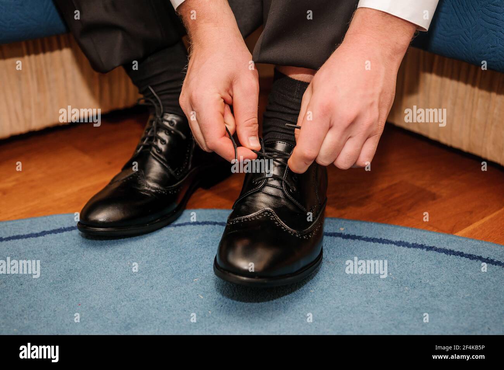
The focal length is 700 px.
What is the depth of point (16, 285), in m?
0.717
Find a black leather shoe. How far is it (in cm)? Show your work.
Pixel: (152, 181)
Endpoints: (85, 233), (196, 145)
Span in pixels = sqrt((196 - 85)**2 + (233 - 145)**2) = 142 px
Real span ~ 16.8 cm
Depth = focal length * real span / span in pixels = 700 * 16.8 / 142 = 82.8 cm
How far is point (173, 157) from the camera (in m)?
0.838
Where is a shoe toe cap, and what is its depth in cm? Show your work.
Pixel: (261, 253)
Endpoints: (218, 251), (316, 253)
Span in pixels = sqrt((316 - 218)**2 + (253 - 251)**2) = 98 px
Real span ~ 9.6 cm
Depth = focal length * real span / span in pixels = 700 * 9.6 / 98 = 68.6 cm
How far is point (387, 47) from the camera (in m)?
0.656
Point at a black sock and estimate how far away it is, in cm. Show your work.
Pixel: (282, 108)
Endpoints: (275, 139), (290, 77)
Span in pixels = sqrt((290 - 275)**2 + (139 - 77)**2) = 64 px
Real span ~ 6.9 cm
Depth = focal length * real span / span in pixels = 700 * 6.9 / 64 = 75.5 cm
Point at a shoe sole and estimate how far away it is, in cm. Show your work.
Pixel: (154, 223)
Endpoints: (85, 233), (230, 174)
Span in pixels = sqrt((230 - 85)**2 + (233 - 174)**2) = 157 px
Real span ~ 17.9 cm
Depth = focal length * real span / span in pixels = 700 * 17.9 / 157 = 79.8 cm
